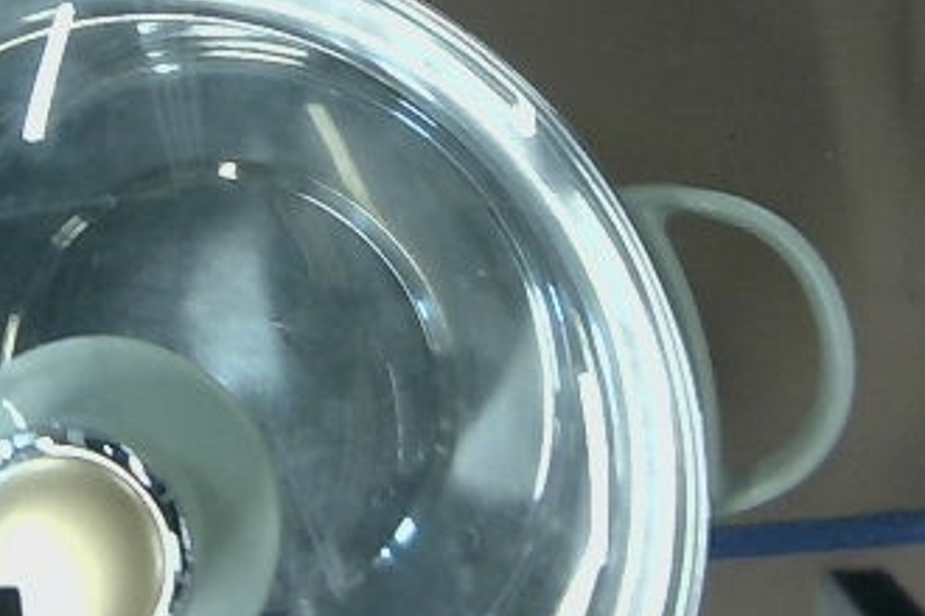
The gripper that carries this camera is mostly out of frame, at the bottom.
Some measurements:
**How far is it, along the gripper's heading, from the fingertips to the pot @ (144, 278)?**
19.4 centimeters.

**What lateral offset do the fingertips have to make up to be aligned with the pot @ (144, 278)?**
5.9 centimeters to the left.

